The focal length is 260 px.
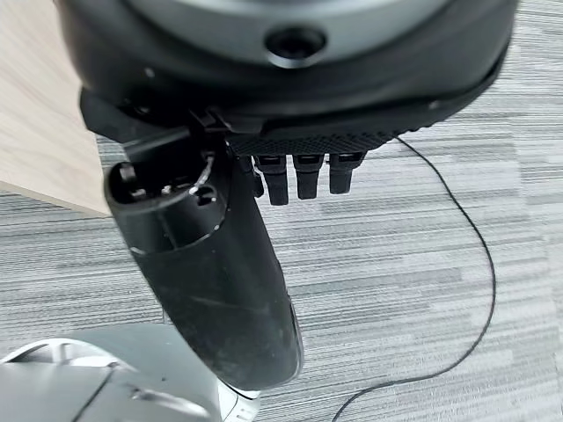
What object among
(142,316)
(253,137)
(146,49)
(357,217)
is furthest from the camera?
(357,217)

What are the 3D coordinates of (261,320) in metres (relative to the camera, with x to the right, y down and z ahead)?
(-0.006, 0.032, 0.085)

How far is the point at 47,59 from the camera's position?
378mm

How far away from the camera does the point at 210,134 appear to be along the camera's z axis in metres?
0.065

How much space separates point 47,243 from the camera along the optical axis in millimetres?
482

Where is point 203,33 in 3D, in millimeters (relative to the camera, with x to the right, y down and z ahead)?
(-13, -30, 43)

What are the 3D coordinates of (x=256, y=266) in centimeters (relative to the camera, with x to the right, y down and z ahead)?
(-0.7, 1.4, 7.9)

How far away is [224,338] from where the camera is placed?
0.084 meters

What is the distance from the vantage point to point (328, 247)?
570 mm

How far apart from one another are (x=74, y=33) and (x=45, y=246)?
1.947ft

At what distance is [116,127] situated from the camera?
61mm

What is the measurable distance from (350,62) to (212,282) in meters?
0.060

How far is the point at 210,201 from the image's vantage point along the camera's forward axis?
6.4 centimetres

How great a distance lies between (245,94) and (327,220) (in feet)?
1.762

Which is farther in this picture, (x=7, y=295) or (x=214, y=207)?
(x=7, y=295)

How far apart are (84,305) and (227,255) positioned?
0.546m

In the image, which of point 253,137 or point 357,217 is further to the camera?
point 357,217

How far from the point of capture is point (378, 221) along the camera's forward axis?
589 millimetres

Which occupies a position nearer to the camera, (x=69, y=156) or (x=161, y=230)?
(x=161, y=230)

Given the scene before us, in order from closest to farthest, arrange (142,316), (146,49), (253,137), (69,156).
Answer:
(146,49), (253,137), (69,156), (142,316)

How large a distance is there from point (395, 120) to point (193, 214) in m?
0.051

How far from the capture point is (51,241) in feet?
1.584

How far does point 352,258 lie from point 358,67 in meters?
0.554
